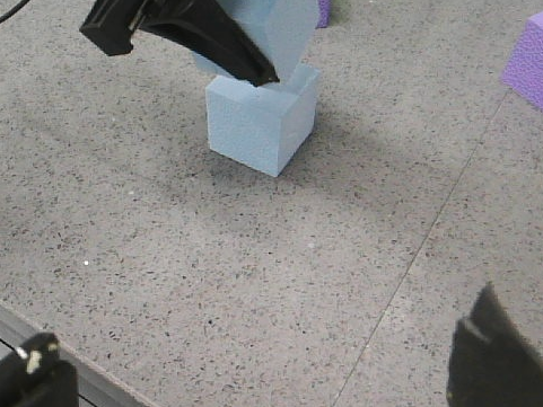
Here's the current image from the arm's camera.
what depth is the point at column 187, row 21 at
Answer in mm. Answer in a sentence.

The point at column 187, row 21 lies at roughly 282 millimeters from the camera.

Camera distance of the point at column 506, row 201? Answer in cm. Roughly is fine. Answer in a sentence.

Relative to the camera, the point at column 506, row 201 sits at a depth of 41 centimeters.

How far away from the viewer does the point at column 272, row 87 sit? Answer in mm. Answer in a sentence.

In camera coordinates, the point at column 272, row 87 has a depth of 380 millimeters.

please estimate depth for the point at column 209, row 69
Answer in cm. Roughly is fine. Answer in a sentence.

The point at column 209, row 69 appears at a camera distance of 36 centimeters.

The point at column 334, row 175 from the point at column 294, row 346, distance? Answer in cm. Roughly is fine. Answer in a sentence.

The distance of the point at column 334, row 175 from the point at column 294, row 346 is about 14 centimeters.

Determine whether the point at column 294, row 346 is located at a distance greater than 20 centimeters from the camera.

yes

